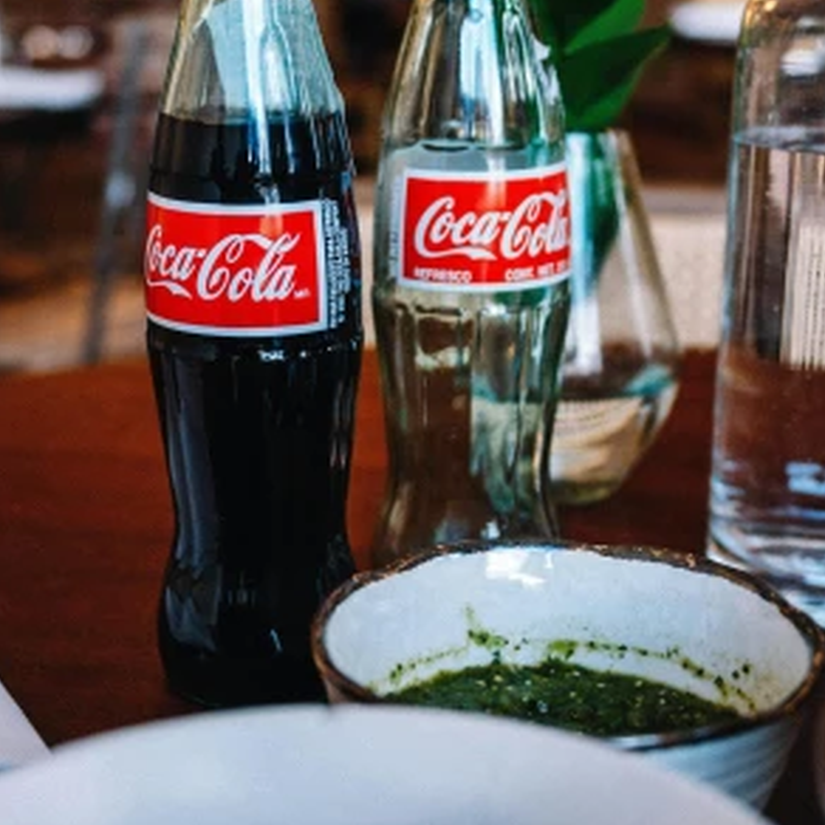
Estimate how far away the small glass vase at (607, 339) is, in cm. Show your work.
Endpoints: (619, 129), (598, 502)
True size ≈ 19.9 cm
Size in the image = √((619 − 598)² + (502 − 129)²) = 374 px
Focal length ≈ 1810 px
Distance from the camera = focal length × true size / size in the image = 1810 × 19.9 / 374 = 96.3 cm
